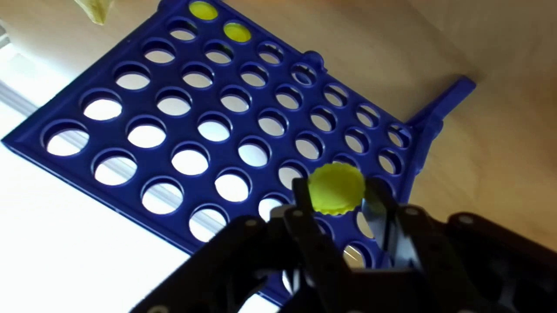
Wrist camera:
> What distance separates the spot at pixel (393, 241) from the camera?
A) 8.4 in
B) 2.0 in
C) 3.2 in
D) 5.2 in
D
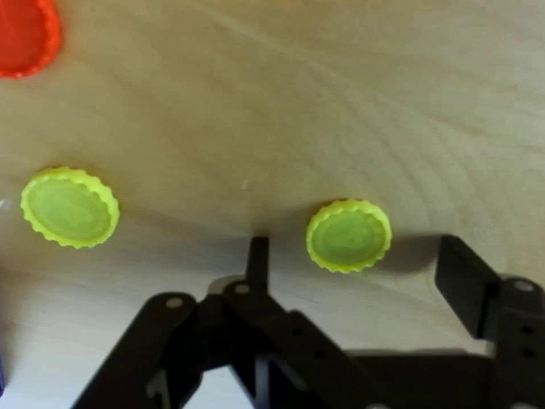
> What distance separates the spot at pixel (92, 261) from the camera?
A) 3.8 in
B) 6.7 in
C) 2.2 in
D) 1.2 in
B
